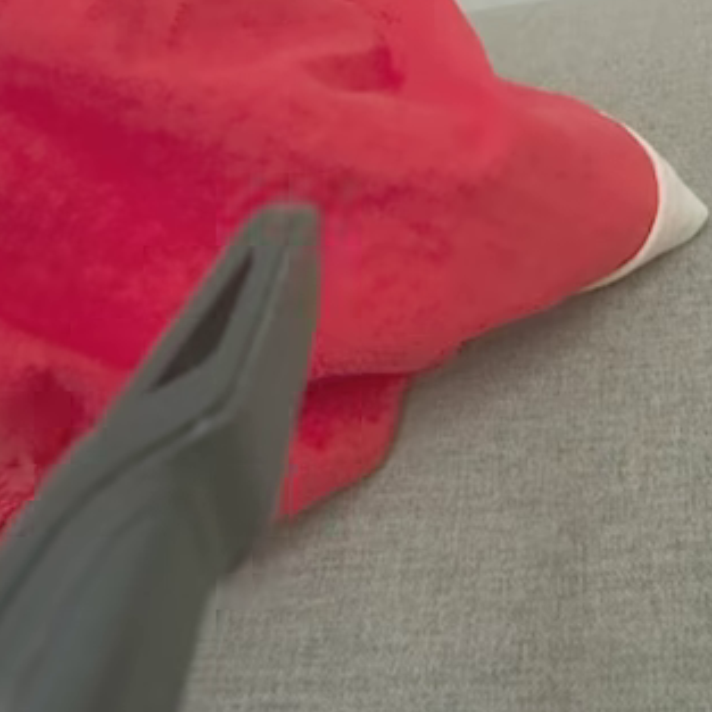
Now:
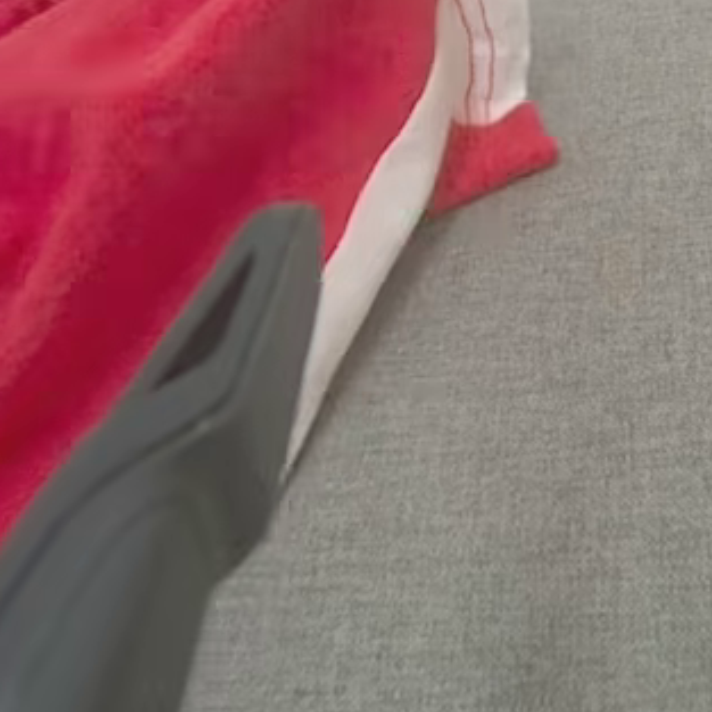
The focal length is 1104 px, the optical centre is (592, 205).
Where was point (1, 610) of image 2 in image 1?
on the gripper
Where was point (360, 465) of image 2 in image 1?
[322, 579]
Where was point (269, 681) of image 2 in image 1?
out of view
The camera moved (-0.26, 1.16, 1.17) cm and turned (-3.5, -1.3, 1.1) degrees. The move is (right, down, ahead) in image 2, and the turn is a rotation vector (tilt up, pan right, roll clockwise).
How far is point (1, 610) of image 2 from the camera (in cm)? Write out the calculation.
In image 1: it moves with the camera, so can't triangulate
Depth by eye ≈ 6.6 cm
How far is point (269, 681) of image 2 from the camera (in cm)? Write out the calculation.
In image 1: out of view, so can't triangulate
Depth by eye ≈ 17.5 cm
